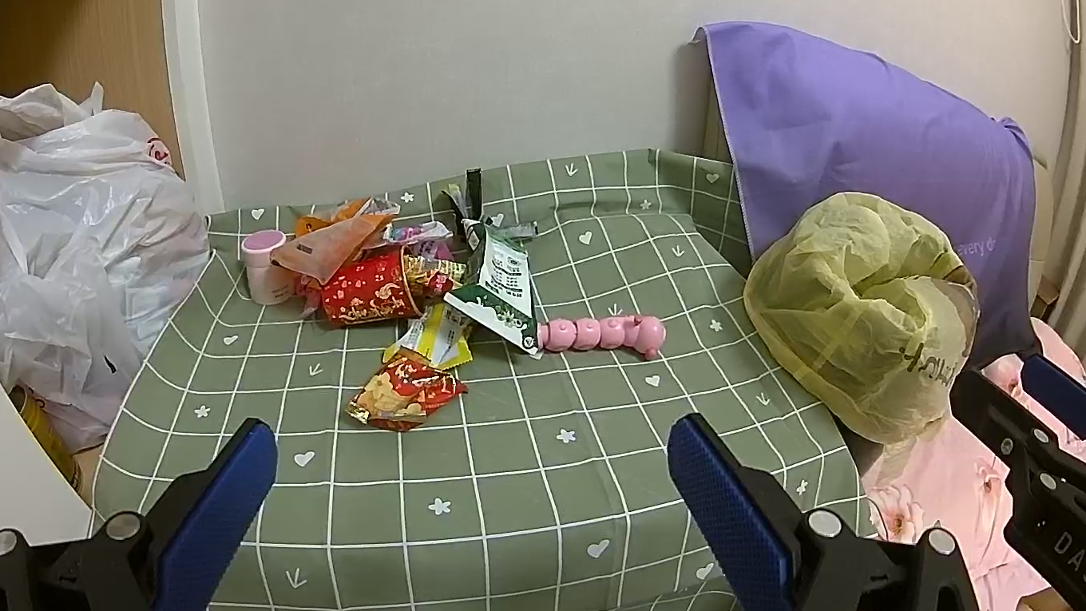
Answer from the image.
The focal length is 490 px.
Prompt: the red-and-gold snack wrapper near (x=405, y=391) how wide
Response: Roughly 6.4 cm.

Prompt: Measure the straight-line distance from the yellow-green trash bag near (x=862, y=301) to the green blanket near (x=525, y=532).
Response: About 30.2 cm, straight-line.

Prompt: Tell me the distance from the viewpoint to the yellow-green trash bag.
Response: It's about 28.9 cm away.

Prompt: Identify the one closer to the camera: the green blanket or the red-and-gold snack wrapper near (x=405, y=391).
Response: I'd say the green blanket.

